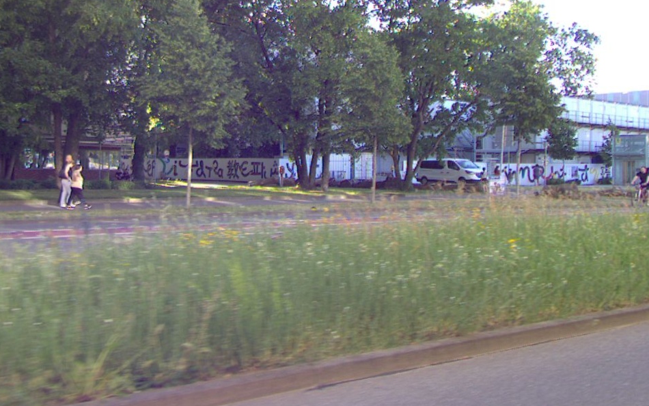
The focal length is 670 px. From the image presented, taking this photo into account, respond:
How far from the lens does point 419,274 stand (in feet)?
19.0

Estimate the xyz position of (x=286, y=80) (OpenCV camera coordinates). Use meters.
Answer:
(-2.06, -6.23, 35.55)

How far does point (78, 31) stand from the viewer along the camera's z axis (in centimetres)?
2544

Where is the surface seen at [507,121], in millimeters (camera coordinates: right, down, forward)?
(7955, -3530, 31562)

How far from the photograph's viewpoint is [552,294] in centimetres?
681

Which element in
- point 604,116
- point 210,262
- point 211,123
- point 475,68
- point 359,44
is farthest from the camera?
point 604,116

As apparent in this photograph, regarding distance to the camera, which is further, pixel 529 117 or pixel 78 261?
pixel 529 117

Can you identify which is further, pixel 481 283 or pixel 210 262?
pixel 481 283

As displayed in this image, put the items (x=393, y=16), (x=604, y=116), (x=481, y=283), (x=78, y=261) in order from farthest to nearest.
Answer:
(x=604, y=116) → (x=393, y=16) → (x=481, y=283) → (x=78, y=261)

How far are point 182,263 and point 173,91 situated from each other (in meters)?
17.6

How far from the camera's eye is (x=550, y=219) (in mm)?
8278

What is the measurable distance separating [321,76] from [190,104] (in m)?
13.9

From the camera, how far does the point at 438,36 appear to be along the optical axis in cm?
3547

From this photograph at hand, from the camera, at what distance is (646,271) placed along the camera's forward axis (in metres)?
7.57

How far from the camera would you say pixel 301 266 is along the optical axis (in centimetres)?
607

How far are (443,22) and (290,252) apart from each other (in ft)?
102

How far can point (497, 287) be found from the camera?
6.03 m

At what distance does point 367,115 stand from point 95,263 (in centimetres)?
2455

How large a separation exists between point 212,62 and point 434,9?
1523 centimetres

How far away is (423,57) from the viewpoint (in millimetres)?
36086

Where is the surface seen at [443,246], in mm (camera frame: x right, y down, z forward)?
(1106, 393, 6843)

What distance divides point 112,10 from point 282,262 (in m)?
19.7

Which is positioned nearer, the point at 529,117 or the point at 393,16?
the point at 529,117
